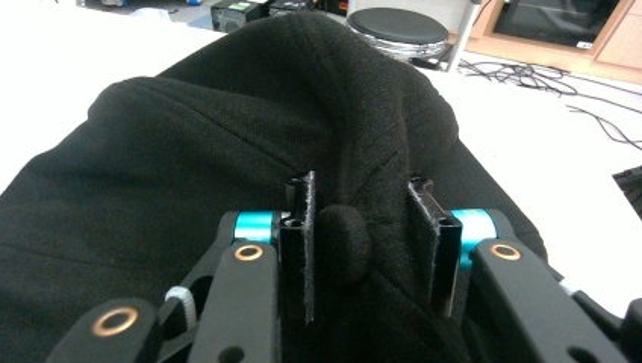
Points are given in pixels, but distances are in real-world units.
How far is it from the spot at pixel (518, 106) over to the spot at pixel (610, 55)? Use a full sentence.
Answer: Going straight from the spot at pixel (518, 106) to the spot at pixel (610, 55) covers 2.43 meters.
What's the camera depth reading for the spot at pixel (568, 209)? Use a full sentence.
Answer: The camera depth at the spot at pixel (568, 209) is 0.24 meters.
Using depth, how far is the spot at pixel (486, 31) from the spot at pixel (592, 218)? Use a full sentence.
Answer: A string stretched from the spot at pixel (486, 31) to the spot at pixel (592, 218) would measure 2.29 meters.
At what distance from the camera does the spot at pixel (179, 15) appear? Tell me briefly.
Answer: The spot at pixel (179, 15) sits 2.36 meters from the camera.
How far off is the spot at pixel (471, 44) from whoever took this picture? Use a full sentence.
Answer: In camera coordinates, the spot at pixel (471, 44) has a depth of 2.17 meters.
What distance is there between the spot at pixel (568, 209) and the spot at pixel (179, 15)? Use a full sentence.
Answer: The real-world distance between the spot at pixel (568, 209) and the spot at pixel (179, 15) is approximately 2.73 meters.
